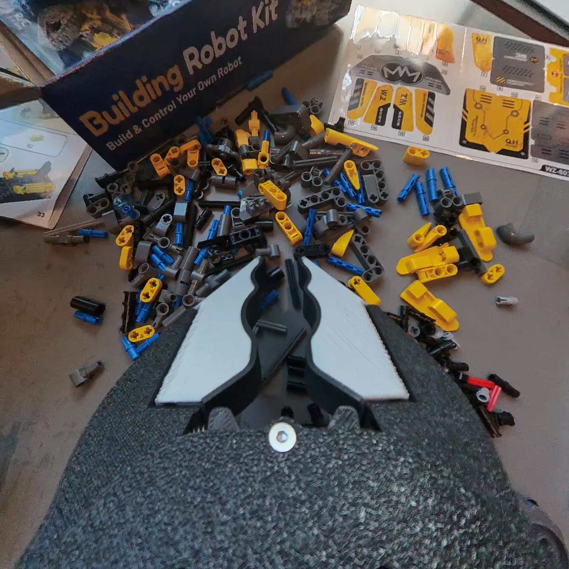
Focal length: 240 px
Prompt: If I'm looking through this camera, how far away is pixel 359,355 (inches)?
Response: That's 3.0 in.

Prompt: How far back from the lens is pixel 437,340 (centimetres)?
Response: Pixel 437,340 sits about 14.6 cm away.

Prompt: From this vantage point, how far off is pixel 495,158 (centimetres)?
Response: About 17.7 cm.

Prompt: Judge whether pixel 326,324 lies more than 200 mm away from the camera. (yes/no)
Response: no

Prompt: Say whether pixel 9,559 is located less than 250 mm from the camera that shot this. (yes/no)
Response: yes

